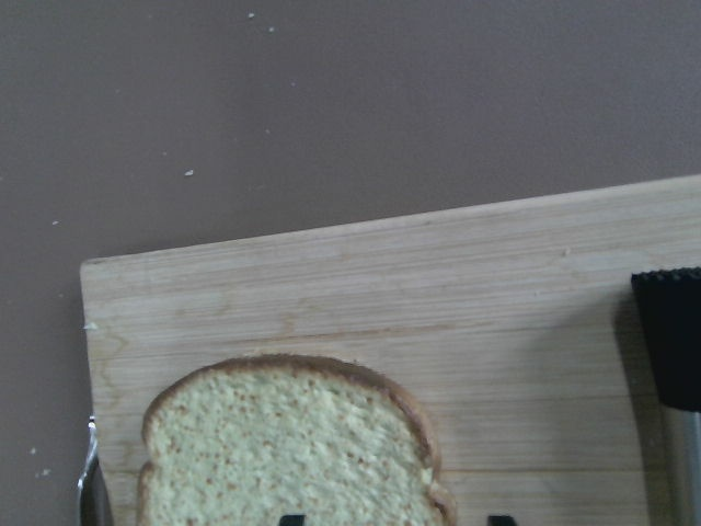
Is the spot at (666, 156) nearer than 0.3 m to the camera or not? Yes.
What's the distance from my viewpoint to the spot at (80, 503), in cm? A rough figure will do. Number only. 22
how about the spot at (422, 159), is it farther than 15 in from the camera No.
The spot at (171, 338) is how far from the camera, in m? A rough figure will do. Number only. 0.20
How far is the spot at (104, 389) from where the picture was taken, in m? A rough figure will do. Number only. 0.20
